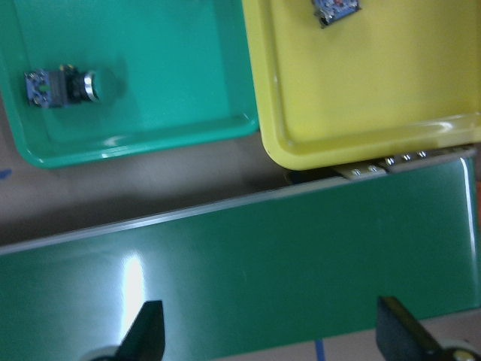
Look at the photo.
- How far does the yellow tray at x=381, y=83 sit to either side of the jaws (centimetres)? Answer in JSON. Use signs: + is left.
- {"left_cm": -13.0}
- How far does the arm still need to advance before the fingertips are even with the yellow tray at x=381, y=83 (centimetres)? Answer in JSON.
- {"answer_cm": 21.4}
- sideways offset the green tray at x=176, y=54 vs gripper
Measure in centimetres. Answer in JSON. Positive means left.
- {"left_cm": 7.9}
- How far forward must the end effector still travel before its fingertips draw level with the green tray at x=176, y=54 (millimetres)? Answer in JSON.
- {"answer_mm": 211}
